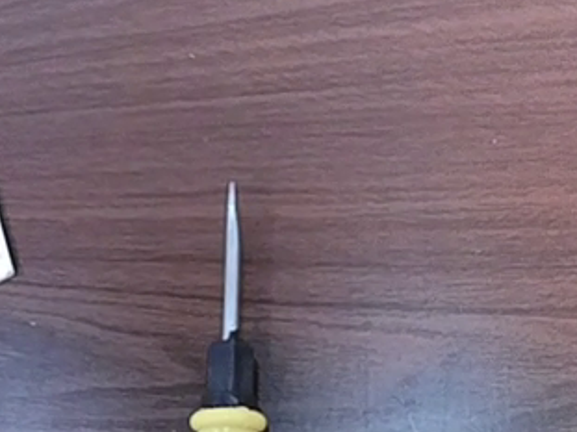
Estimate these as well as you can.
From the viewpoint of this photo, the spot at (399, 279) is 0.176 metres away.
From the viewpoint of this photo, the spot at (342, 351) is 0.168 metres away.
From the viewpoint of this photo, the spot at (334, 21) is 0.230 metres away.
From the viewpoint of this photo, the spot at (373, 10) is 0.230 metres away.
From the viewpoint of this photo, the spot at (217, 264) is 0.187 metres away.
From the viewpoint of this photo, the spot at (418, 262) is 0.178 metres away.
